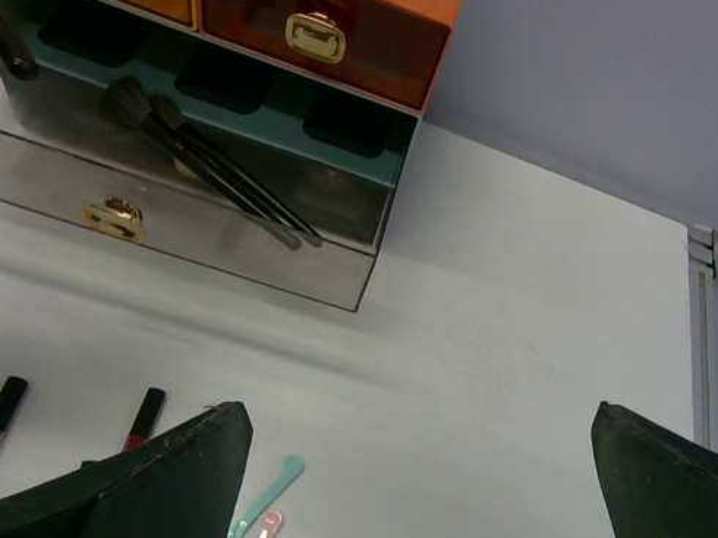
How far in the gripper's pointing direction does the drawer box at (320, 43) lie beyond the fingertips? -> Around 0.300 m
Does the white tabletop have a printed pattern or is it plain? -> It's plain, with no printed pattern.
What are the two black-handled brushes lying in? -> They are lying in the open clear drawer.
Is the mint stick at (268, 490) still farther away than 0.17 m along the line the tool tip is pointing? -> No
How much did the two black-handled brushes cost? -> I can't tell the price of the brushes from the photo.
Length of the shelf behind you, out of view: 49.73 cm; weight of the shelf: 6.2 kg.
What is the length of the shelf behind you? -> The shelf behind me is 49.73 cm long.
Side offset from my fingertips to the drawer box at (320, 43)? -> Left 0.064 m
